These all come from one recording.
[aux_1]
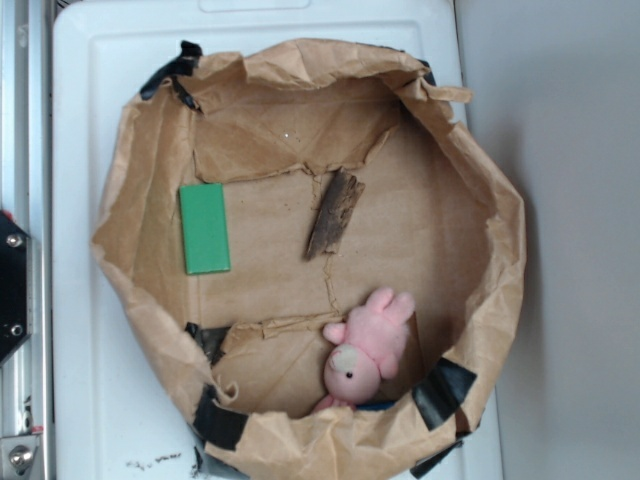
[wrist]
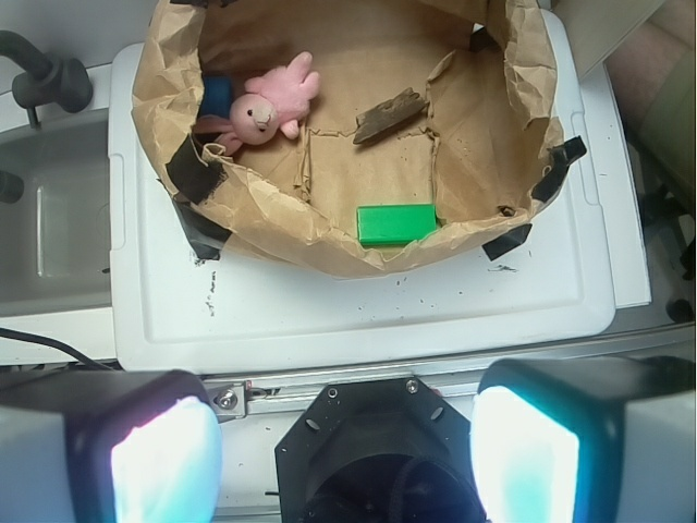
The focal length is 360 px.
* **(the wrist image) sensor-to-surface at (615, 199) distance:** 0.29 m
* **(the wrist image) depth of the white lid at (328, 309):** 0.29 m
